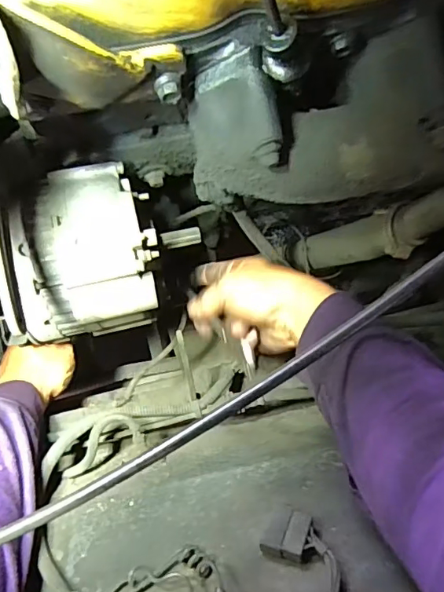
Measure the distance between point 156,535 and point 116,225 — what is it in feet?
0.758

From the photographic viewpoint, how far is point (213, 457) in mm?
403

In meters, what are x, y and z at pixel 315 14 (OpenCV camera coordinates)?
(0.057, -0.171, 0.327)

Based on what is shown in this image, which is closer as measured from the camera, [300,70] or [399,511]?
[399,511]

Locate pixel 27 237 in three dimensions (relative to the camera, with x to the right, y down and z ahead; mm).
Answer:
(-145, -41, 369)

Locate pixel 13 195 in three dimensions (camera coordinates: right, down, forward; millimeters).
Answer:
(-155, -71, 370)

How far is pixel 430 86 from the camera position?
35.1cm

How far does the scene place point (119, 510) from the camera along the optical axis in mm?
350

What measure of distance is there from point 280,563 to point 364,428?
0.107 m

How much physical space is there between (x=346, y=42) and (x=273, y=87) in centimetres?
6.0

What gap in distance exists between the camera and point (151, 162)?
17.55 inches

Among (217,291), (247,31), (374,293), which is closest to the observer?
(247,31)

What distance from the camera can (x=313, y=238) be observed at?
584 millimetres

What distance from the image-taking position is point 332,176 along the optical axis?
360 millimetres

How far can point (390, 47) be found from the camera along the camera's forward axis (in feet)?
1.172

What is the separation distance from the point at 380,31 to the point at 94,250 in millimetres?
249

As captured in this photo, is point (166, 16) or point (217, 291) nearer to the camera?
point (166, 16)

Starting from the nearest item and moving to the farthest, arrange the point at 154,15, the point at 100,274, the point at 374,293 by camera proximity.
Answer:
1. the point at 154,15
2. the point at 100,274
3. the point at 374,293

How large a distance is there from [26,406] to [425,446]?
30.4cm

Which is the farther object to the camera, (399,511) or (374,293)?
(374,293)

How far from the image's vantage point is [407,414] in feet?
0.930

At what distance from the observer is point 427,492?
0.253m

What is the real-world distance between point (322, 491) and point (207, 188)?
24.7 cm
